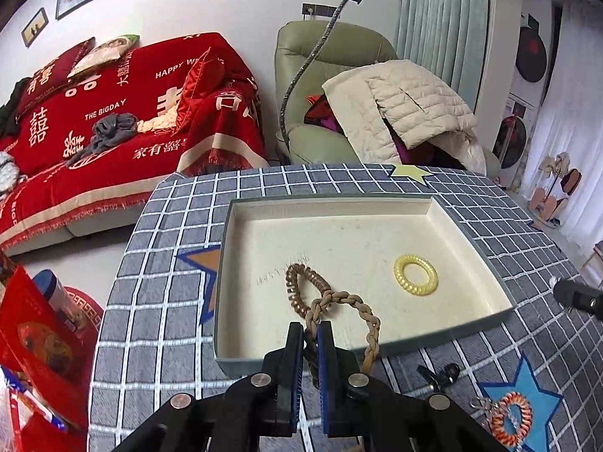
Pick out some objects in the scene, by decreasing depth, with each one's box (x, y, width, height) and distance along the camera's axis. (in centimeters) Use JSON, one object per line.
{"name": "green leather armchair", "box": [275, 20, 122, 145], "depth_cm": 99.0}
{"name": "cream puffer jacket", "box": [322, 60, 164, 115], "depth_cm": 60.2}
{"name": "white shallow box", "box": [214, 194, 301, 182], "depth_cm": 31.0}
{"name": "yellow coiled hair tie", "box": [393, 254, 45, 42], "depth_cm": 25.4}
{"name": "brown coiled hair tie", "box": [286, 263, 46, 56], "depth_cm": 24.6}
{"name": "black hair clip", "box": [417, 363, 43, 31], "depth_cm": 17.7}

